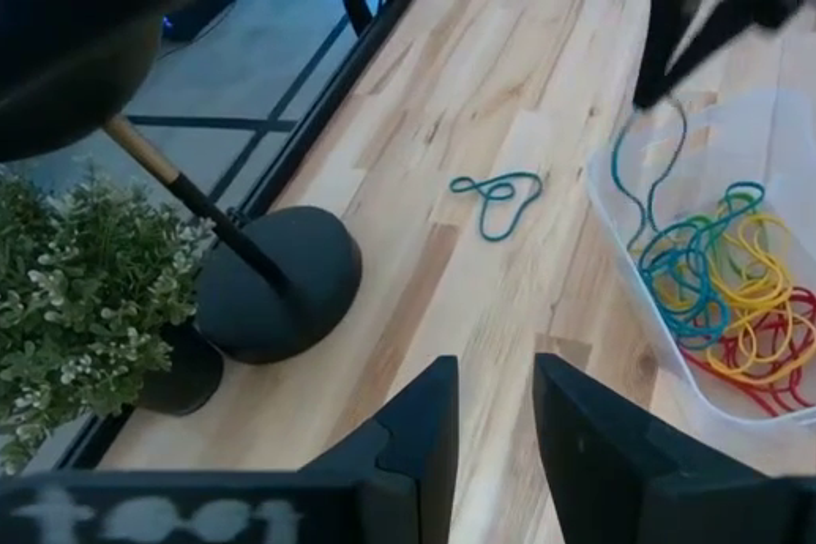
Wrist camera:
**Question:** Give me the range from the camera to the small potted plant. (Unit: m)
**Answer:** About 0.291 metres

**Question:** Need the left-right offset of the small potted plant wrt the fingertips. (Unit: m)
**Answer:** 0.230 metres to the left

